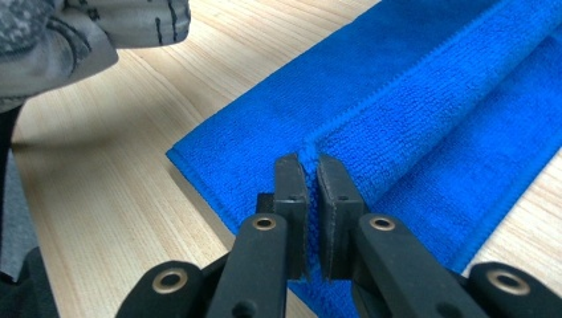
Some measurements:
Query: What depth does the camera see pixel (373, 160) at?
Result: 108 mm
Query: Determine whether the cloth at (426, 111) is located at a distance greater than 200 mm from the camera. Reply YES or NO.
Result: NO
Query: Depth comparison between pixel (518, 176) and pixel (179, 69): which is farther?
Result: Pixel (179, 69)
